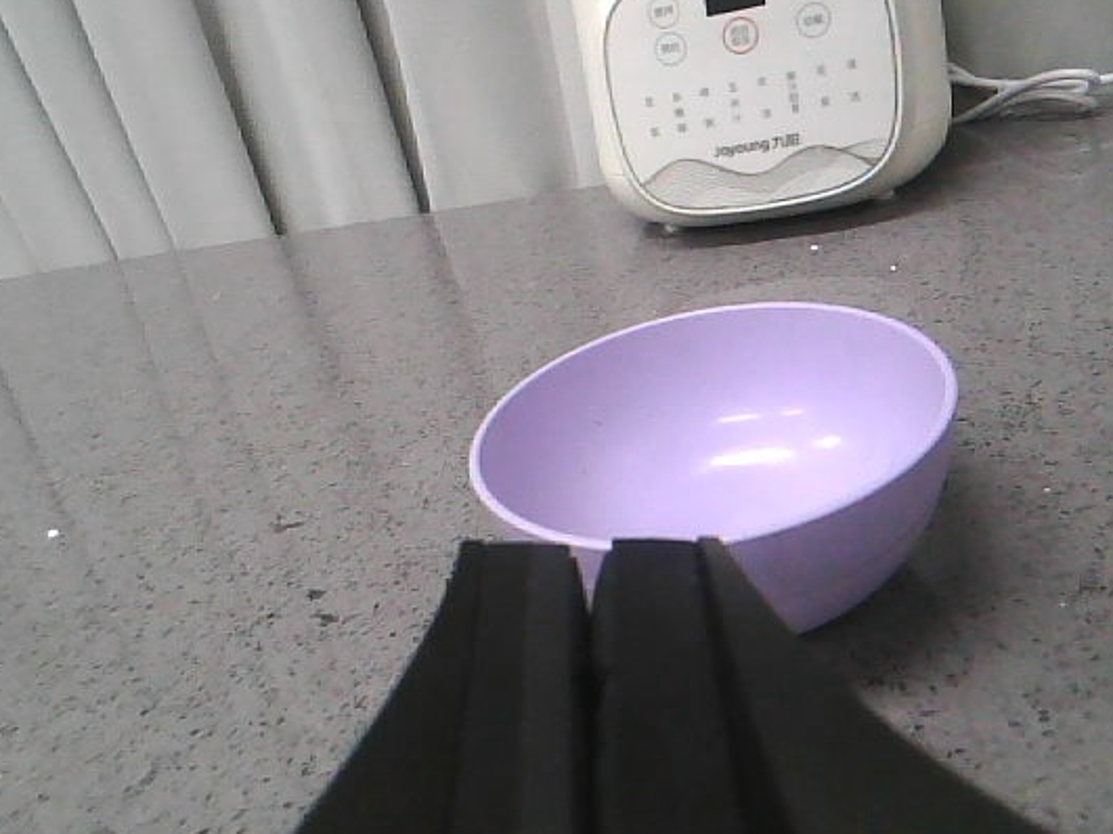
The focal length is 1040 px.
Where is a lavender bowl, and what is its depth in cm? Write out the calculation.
Position in the image: (778, 430)
Opposite edges: (500, 401), (937, 492)
Apparent span = √((937 - 500)² + (492 - 401)²) = 446 px
Actual span ≈ 12.9 cm
Distance from the camera = focal length × actual span / apparent span = 1040 × 12.9 / 446 = 30.1 cm
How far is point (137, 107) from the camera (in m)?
0.825
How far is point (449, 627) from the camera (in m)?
0.095
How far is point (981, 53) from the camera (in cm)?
68.2
